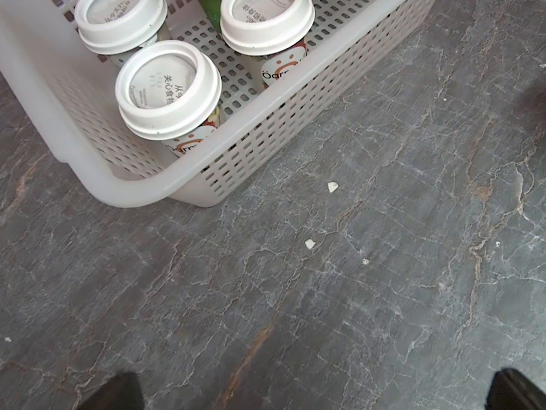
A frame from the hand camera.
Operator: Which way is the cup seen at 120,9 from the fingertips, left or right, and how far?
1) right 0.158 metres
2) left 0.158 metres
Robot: 2
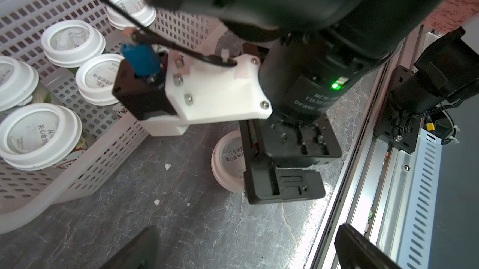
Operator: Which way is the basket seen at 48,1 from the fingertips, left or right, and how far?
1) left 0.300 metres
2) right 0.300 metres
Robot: 1
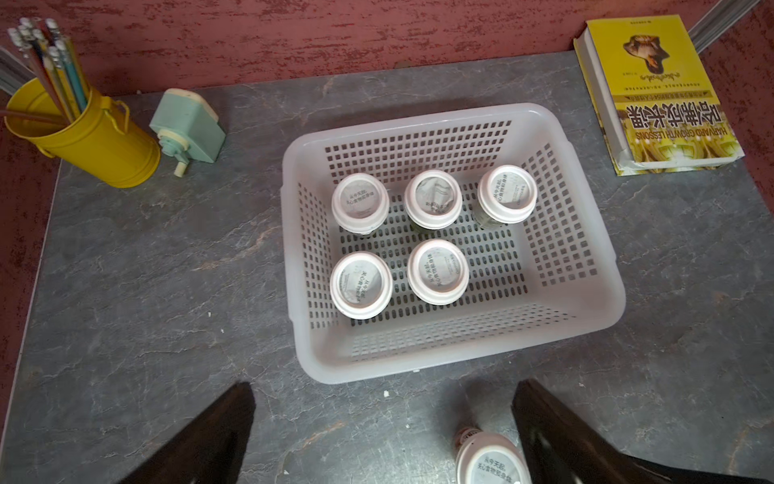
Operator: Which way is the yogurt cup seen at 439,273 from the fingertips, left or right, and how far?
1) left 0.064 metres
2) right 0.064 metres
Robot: 2
